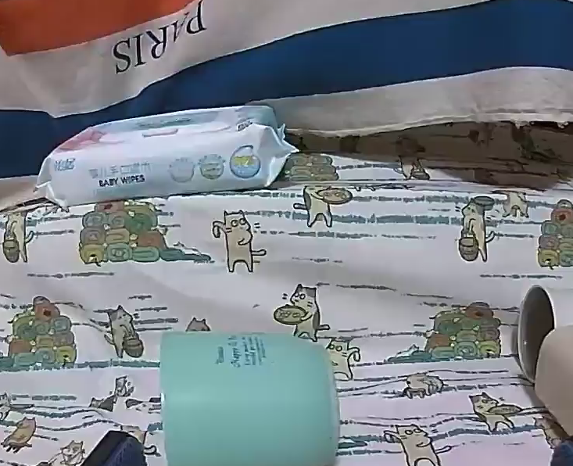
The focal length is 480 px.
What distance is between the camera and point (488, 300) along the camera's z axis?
1.287ft

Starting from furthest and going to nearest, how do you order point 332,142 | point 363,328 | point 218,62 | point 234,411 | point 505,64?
1. point 332,142
2. point 218,62
3. point 363,328
4. point 505,64
5. point 234,411

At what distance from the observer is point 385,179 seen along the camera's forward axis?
45.7 centimetres

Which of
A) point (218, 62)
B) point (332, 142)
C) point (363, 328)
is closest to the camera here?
point (363, 328)

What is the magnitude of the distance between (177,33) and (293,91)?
133 millimetres

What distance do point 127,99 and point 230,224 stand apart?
20.3 cm

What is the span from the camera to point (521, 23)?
1.110ft

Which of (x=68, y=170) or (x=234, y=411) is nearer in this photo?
(x=234, y=411)

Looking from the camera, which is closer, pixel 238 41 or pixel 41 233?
pixel 41 233

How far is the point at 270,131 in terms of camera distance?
1.240ft

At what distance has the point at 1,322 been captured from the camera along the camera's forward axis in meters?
0.393

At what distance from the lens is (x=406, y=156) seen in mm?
526

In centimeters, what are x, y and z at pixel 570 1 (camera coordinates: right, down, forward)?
(23.4, -21.1, 33.0)

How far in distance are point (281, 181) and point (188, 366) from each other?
23.6 centimetres

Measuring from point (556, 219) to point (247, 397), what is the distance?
0.325 meters

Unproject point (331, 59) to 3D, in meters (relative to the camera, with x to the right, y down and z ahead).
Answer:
(0.037, -0.161, 0.422)

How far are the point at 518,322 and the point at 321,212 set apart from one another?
203 mm

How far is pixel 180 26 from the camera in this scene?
1.442 ft

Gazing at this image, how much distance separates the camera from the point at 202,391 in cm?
21.7

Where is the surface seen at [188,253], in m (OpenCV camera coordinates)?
(-0.080, 0.016, 0.389)

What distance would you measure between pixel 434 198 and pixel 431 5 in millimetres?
176

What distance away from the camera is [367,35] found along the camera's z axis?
0.406 metres

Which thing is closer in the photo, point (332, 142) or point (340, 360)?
point (340, 360)
